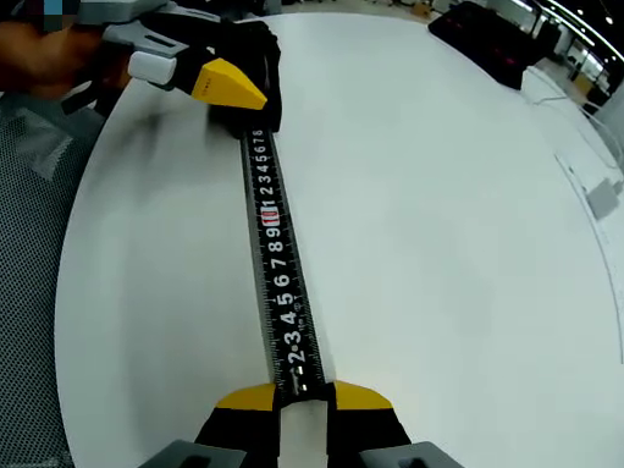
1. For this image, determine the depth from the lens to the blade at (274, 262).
12.8 cm.
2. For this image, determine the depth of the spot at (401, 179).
18.0 cm.
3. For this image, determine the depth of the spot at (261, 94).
16.0 cm.
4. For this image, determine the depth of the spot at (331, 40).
30.1 cm.
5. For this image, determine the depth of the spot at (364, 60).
26.6 cm.
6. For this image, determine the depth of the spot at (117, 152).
20.4 cm.
